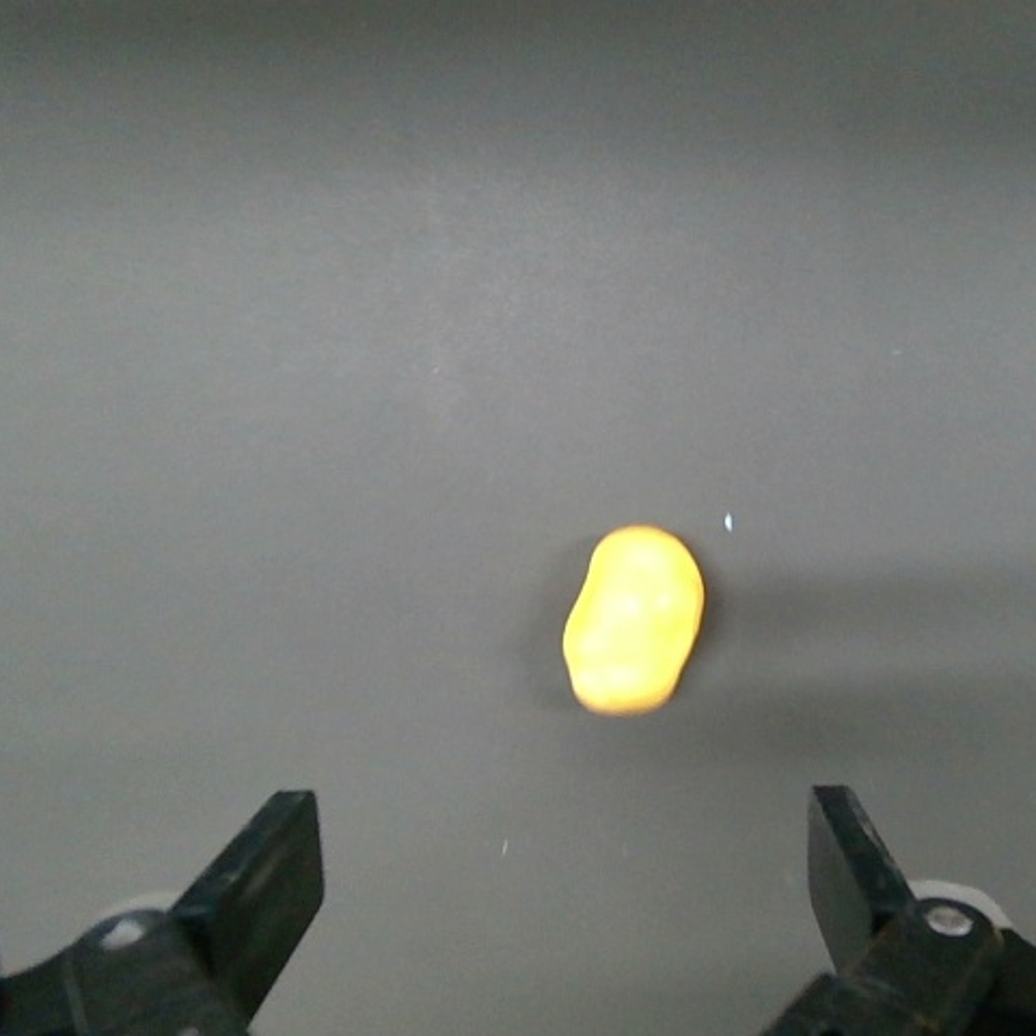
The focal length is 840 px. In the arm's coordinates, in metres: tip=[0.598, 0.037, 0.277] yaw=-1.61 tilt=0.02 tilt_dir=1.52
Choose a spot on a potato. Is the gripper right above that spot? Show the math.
Potato: pixel (633, 618)
Going straight down, the gripper lands at: (606, 614)
Offset right in the picture ≈ 0.013 m
Offset up in the picture ≈ -0.001 m
Picture right, in the arm's axes = (cos(yaw), sin(yaw)) = (cos(-1.61), sin(-1.61)) = (-0.039, -0.999)
Picture up, in the arm's axes = (-sin(yaw), cos(yaw)) = (0.999, -0.039)
Move = offset right × picture right + offset up × picture up = 0.013 × (-0.039, -0.999) + (-0.001) × (0.999, -0.039) = (-0.002, -0.013) m
Target = tip + move = (0.598, 0.037) + (-0.002, -0.013) = (0.596, 0.024) m
Distance to move = √((-0.002)² + (-0.013)²) = 0.013 m
Lined up (within 0.02 m)? 0.013 < 0.02, so yes
